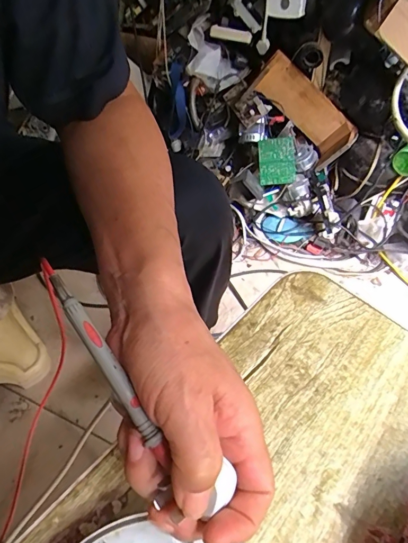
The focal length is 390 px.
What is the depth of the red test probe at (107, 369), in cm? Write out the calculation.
Edges: (43, 259), (166, 464)
Real size: about 13.0 cm
Size in pixels = sqrt((166 - 43)^2 + (464 - 259)^2) = 239 px
Distance from the camera = focal length * real size / size in pixels = 390 * 13.0 / 239 = 21.2 cm
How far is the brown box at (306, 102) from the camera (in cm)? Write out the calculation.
Edges: (258, 74), (346, 150)
Real size: about 29.7 cm
Size in pixels = sqrt((346 - 258)^2 + (150 - 74)^2) = 116 px
Distance from the camera = focal length * real size / size in pixels = 390 * 29.7 / 116 = 99.9 cm
